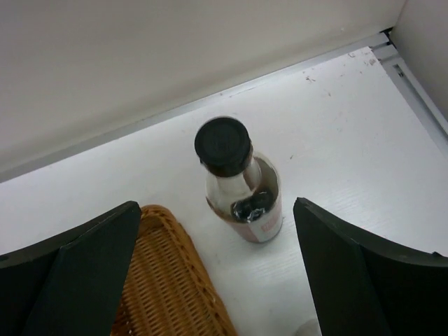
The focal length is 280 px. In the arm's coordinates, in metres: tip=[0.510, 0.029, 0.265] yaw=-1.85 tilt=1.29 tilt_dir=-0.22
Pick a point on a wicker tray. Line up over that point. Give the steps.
Wicker tray: at (170, 297)
Going straight down, the gripper lands at: (258, 255)
Offset right in the image ≈ -0.118 m
Offset up in the image ≈ -0.050 m
Image right, in the arm's axes = (cos(yaw), sin(yaw)) = (cos(-1.85), sin(-1.85)) = (-0.276, -0.961)
Image up, in the arm's axes = (-sin(yaw), cos(yaw)) = (0.961, -0.276)
Move = offset right * image right + offset up * image up = -0.118 * (-0.276, -0.961) + (-0.050) * (0.961, -0.276) = (-0.015, 0.127) m
New position = tip + move = (0.510, 0.029) + (-0.015, 0.127) = (0.495, 0.156) m
Length of the move = sqrt((-0.015)^2 + 0.127^2) = 0.128 m
Already lined up (within 0.02 m)? 0.128 >= 0.02, so no
